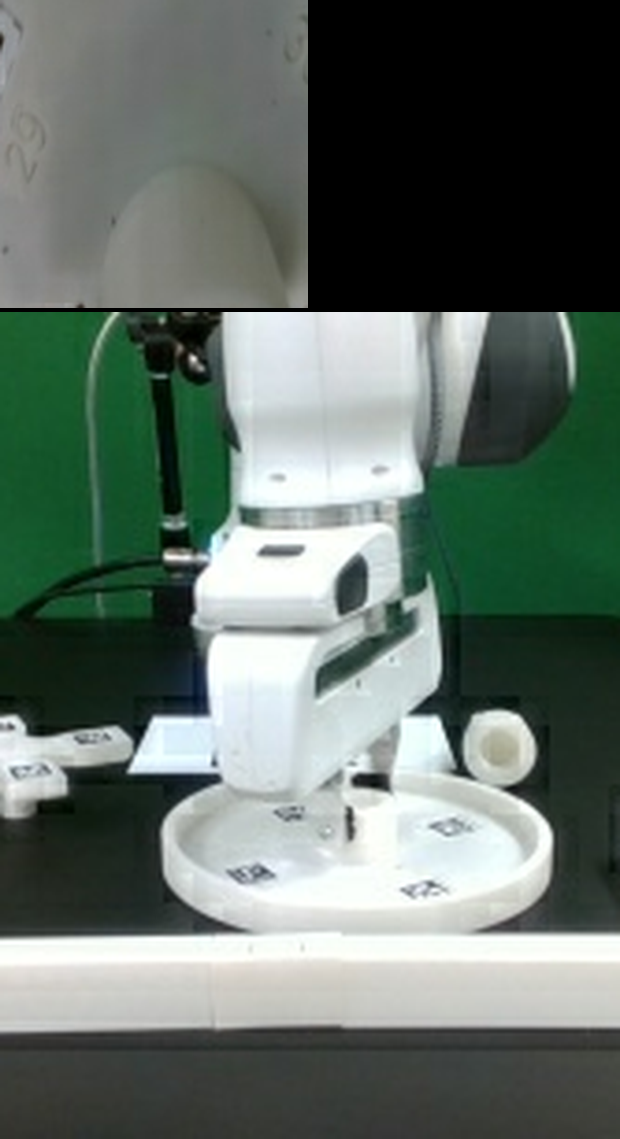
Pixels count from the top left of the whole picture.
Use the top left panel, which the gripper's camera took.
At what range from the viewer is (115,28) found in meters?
0.090

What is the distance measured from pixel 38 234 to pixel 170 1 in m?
0.047

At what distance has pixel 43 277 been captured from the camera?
10.4 cm

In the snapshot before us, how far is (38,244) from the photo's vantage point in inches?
4.02

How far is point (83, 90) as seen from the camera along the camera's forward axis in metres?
0.093

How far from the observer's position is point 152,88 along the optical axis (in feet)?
0.306

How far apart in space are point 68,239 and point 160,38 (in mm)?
38

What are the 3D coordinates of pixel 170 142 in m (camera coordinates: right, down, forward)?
(0.004, -0.002, 0.096)

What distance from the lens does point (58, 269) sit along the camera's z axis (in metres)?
0.104

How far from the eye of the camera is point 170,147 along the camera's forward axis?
9.6cm

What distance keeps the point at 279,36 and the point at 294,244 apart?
0.032 metres

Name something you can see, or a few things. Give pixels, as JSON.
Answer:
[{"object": "short white cylinder leg", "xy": [190, 289]}]

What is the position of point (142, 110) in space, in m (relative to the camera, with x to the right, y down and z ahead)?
(-0.003, -0.006, 0.094)

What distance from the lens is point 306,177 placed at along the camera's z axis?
0.322 ft
